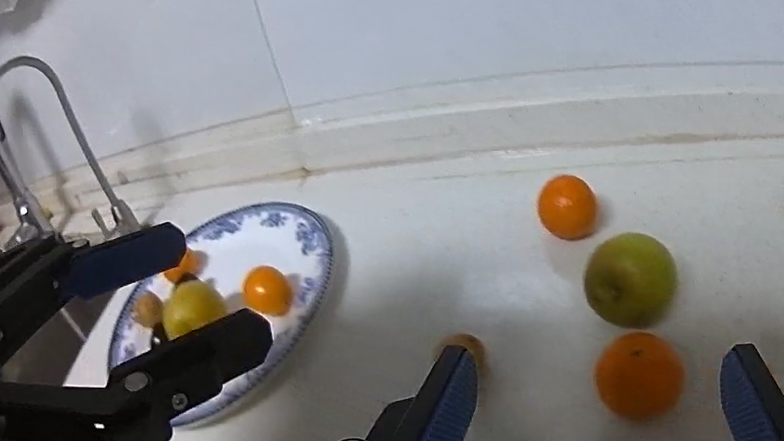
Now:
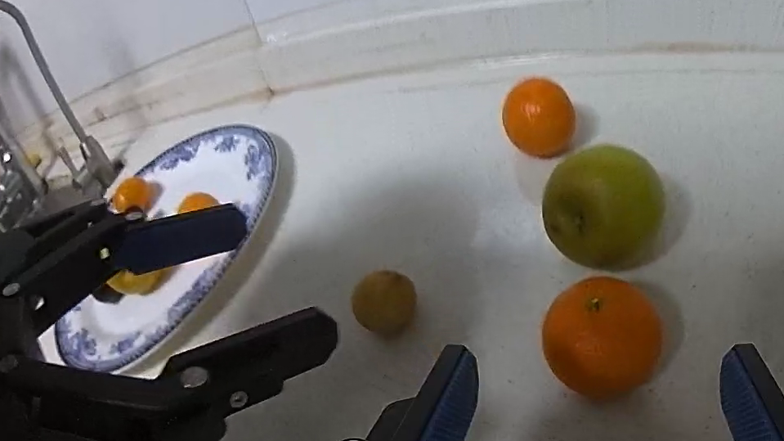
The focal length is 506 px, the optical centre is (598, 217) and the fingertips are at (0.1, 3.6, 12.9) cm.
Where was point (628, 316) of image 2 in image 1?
[659, 359]
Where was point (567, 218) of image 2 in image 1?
[605, 290]
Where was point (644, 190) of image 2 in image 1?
[664, 268]
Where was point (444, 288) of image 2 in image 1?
[500, 347]
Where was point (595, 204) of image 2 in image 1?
[628, 279]
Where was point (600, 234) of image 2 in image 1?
[632, 301]
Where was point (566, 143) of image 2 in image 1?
[590, 228]
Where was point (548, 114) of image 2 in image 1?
[577, 206]
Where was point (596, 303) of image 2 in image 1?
[636, 351]
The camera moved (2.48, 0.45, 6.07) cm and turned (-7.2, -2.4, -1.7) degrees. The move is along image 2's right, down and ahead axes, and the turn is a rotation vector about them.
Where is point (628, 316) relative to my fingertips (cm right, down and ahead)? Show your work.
Match in image 1: (659, 359)
Lens distortion: small
With the camera's turn undone = (659, 359) rotated by (7.2, 2.4, 1.7) degrees = (675, 295)
Parallax in x = 675 - 628 = 47 px
Pixels from centre = 675 - 598 = 77 px
Depth = (focal length · move right - pixels from centre · move ahead) / parallax = (506 · 2.48 - 77 · 6.07) / 47 = (1254.88 - 467.39) / 47 = 787.49 / 47 = 16.8 cm
Right of the camera = (x - centre x) · depth / focal length = (628 - 598) · 16.8 / 506 = 1.0 cm
Down from the camera = (y - centre y) · depth / focal length = (316 - 217) · 16.8 / 506 = 3.3 cm
Offset = (right, down, depth) - fingertips = (1.0, 3.3, 16.8) - (0.1, 3.6, 12.9) = (0.9, -0.3, 3.9) cm
Between the fingers? no
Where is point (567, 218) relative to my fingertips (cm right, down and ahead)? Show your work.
Match in image 1: (605, 290)
Lens distortion: small
With the camera's turn undone = (605, 290) rotated by (7.2, 2.4, 1.7) degrees = (625, 226)
Parallax in x = 625 - 567 = 58 px
Pixels from centre = 625 - 598 = 27 px
Depth = (focal length · move right - pixels from centre · move ahead) / parallax = (506 · 2.48 - 27 · 6.07) / 58 = (1254.88 - 163.89) / 58 = 1090.99 / 58 = 18.8 cm
Right of the camera = (x - centre x) · depth / focal length = (567 - 598) · 18.8 / 506 = -1.2 cm
Down from the camera = (y - centre y) · depth / focal length = (218 - 217) · 18.8 / 506 = 0.0 cm
Offset = (right, down, depth) - fingertips = (-1.2, 0.0, 18.8) - (0.1, 3.6, 12.9) = (-1.3, -3.6, 5.9) cm
Between the fingers? no
